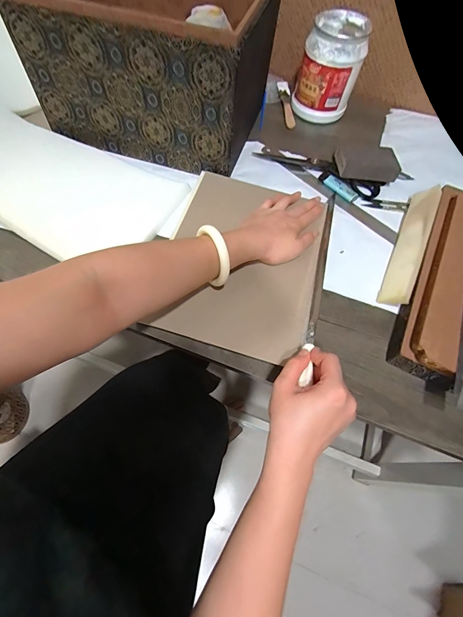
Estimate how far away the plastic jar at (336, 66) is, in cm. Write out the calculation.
Opposite edges: (351, 10), (307, 121)
Real span across the view: about 24.7 cm
Apparent span = sqrt((351 - 307)^2 + (121 - 10)^2) = 119 px
Focal length: about 300 px
Distance from the camera = focal length * real span / apparent span = 300 * 24.7 / 119 = 62.3 cm
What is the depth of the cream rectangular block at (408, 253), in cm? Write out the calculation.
Opposite edges: (429, 188), (390, 305)
Real span across the view: about 19.8 cm
Apparent span = sqrt((429 - 390)^2 + (305 - 188)^2) = 123 px
Distance from the camera = focal length * real span / apparent span = 300 * 19.8 / 123 = 48.3 cm
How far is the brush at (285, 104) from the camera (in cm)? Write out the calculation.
Opposite edges: (281, 80), (292, 129)
Real span across the view: about 11.2 cm
Apparent span = sqrt((292 - 281)^2 + (129 - 80)^2) = 50 px
Distance from the camera = focal length * real span / apparent span = 300 * 11.2 / 50 = 67.2 cm
